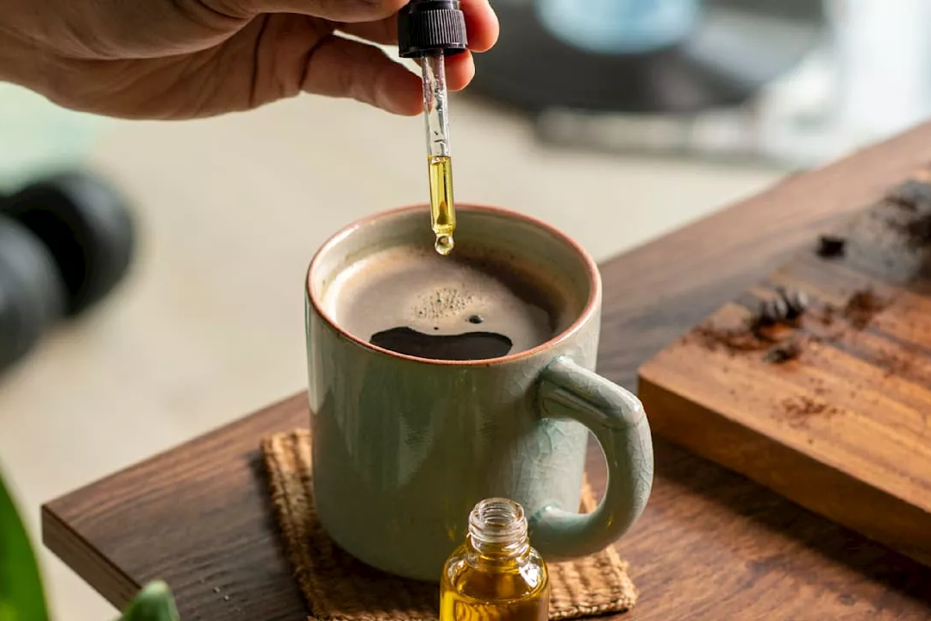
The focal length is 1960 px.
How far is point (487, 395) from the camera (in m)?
0.551
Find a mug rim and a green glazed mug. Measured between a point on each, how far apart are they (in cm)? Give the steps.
Mug rim: at (469, 207), depth ≈ 61.4 cm
Green glazed mug: at (465, 410), depth ≈ 55.2 cm
Offset in the image plane ≈ 6.1 cm
Depth offset = 61.4 - 55.2 = 6.2 cm
Total distance = sqrt(offset in the image plane^2 + depth offset^2) = sqrt(6.1^2 + 6.2^2) = 8.7 cm
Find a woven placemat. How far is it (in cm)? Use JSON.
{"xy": [391, 592], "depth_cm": 59.2}
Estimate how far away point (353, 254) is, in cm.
60.7
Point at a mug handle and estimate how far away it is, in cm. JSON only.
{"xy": [618, 451], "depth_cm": 54.4}
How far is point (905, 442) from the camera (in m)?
0.622
